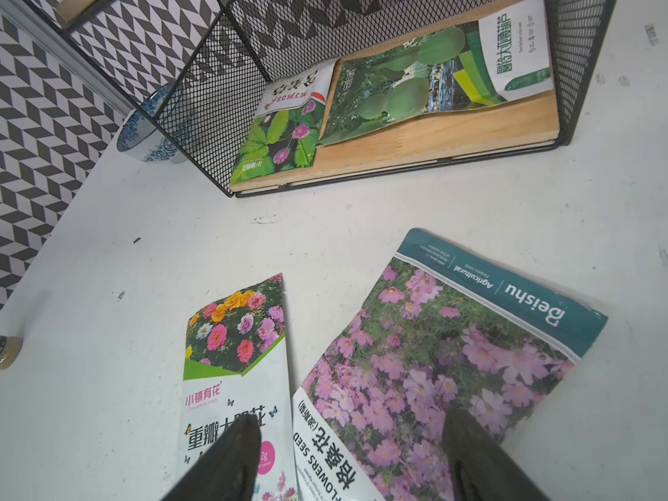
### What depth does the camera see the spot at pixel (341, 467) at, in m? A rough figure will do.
The depth is 0.15m.

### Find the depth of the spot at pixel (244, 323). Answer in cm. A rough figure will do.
Around 21cm.

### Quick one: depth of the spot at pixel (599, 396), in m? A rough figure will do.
0.12m.

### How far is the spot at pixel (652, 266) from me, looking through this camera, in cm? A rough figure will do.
Roughly 14cm.

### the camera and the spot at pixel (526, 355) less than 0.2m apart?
yes

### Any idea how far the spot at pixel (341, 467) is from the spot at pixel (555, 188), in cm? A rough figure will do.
Estimated: 19cm.

